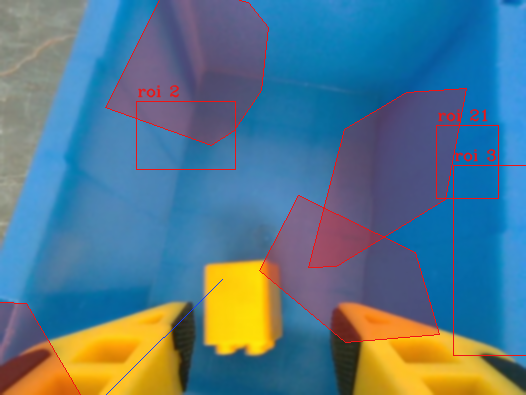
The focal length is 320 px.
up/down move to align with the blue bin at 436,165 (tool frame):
Up: 2.3 cm.
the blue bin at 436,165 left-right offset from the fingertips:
Right: 7.7 cm.
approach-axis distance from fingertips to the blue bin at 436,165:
6.7 cm.
